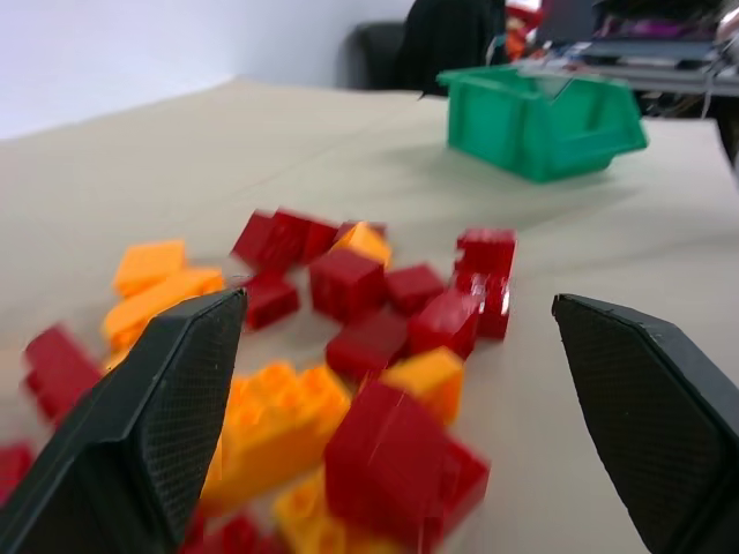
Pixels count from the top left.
### What's the as-the-crow-flies distance from pixel column 371, row 299 to pixel column 381, row 425? Give it in millimetres.
118 mm

### Along the viewing direction, how far away is pixel column 381, row 425? Give it in millimetres.
128 mm

### Find the distance between pixel column 335, row 447 and the camera. Give it in millimetres.
124 mm

### Which lies at the greater depth: pixel column 655, row 402 or pixel column 560, row 193?
pixel column 560, row 193

